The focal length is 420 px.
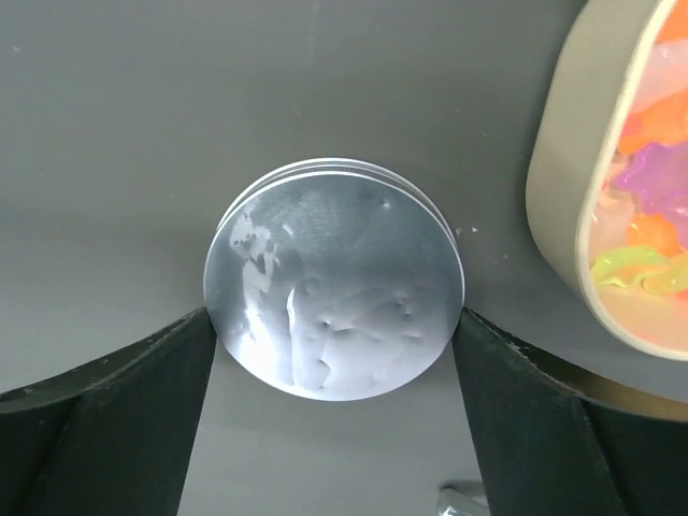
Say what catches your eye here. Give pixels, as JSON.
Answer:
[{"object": "round clear lid", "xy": [333, 290]}]

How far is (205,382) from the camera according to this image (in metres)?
0.13

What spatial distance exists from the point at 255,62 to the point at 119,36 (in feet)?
0.12

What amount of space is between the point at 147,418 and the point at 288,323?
47mm

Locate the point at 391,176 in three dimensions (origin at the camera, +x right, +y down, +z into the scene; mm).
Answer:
(15, -26, 128)

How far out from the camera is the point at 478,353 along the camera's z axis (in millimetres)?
117

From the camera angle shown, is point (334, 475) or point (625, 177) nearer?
point (625, 177)

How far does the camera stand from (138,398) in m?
0.09

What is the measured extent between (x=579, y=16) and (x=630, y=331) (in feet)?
0.26

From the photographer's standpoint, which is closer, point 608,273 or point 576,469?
point 576,469

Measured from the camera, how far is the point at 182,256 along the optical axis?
14.2cm

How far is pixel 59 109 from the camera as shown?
0.405 ft

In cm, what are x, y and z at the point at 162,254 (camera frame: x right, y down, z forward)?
(-6.1, -0.3, 14.2)

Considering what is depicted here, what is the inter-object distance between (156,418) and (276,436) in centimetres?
9.0

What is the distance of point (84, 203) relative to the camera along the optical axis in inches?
5.33

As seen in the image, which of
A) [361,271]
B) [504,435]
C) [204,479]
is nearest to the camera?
[504,435]

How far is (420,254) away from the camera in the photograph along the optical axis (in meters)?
0.12

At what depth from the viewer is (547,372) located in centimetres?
9.2
